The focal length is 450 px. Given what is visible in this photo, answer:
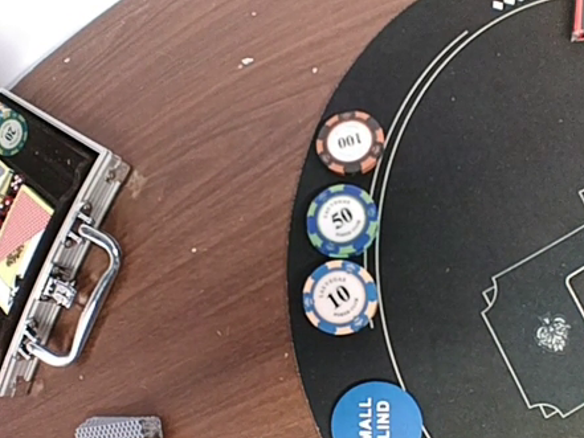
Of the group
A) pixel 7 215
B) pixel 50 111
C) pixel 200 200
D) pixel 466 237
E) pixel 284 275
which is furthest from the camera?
pixel 50 111

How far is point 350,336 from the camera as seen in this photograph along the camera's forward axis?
23.5 centimetres

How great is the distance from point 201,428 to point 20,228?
210 mm

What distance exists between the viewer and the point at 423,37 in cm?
27.4

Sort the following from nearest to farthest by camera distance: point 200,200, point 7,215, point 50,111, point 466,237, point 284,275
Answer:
point 466,237 → point 284,275 → point 200,200 → point 7,215 → point 50,111

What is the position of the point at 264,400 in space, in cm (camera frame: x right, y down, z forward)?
(-1.8, 10.4, 24.2)

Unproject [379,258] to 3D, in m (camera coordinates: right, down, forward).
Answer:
(0.048, 0.022, 0.242)

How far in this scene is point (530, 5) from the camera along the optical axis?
10.12 inches

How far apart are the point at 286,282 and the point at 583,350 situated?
0.172 meters

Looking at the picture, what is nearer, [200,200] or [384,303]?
[384,303]

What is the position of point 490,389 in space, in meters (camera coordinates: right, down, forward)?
(0.102, 0.089, 0.203)

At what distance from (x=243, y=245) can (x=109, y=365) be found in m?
0.130

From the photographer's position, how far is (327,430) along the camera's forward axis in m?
0.224

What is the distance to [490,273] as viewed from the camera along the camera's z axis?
22.0 centimetres

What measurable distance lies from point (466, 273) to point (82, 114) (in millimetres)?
333

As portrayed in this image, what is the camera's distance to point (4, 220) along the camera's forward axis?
0.338 m

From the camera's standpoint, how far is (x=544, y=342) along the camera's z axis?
0.657 feet

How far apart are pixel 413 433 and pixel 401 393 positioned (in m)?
0.022

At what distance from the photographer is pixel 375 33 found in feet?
0.948

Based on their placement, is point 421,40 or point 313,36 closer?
point 421,40

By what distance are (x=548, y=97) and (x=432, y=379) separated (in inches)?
7.21

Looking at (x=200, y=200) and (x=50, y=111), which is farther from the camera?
(x=50, y=111)

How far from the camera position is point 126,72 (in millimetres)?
357
